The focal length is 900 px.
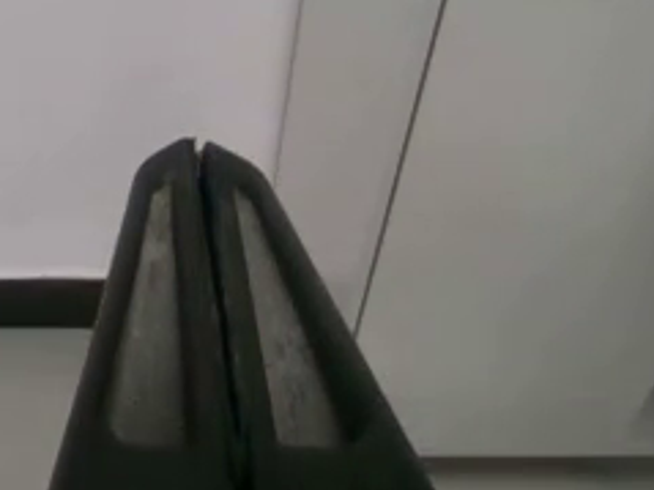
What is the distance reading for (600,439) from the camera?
2.488 ft

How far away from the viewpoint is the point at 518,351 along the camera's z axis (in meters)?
0.661

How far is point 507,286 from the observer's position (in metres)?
0.608

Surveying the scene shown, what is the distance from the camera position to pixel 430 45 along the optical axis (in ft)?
1.543

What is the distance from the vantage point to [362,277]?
22.57 inches

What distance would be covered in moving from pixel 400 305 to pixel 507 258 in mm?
70

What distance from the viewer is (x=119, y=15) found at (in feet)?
2.202

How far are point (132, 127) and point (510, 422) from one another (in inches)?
14.84

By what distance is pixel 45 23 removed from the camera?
659mm

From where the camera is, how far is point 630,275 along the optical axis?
630mm

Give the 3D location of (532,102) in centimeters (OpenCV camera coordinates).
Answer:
(10.5, -7.7, 50.8)

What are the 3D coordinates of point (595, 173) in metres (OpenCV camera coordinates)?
(0.149, -0.042, 0.558)

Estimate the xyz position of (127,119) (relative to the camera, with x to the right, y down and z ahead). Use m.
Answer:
(-0.168, -0.106, 0.731)

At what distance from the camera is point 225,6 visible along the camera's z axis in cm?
68.8

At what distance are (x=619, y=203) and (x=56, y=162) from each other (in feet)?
1.428

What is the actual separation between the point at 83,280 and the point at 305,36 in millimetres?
327

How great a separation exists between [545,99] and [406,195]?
0.290ft

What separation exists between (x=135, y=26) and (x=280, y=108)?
14.4cm

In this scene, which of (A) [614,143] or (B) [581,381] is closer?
(A) [614,143]
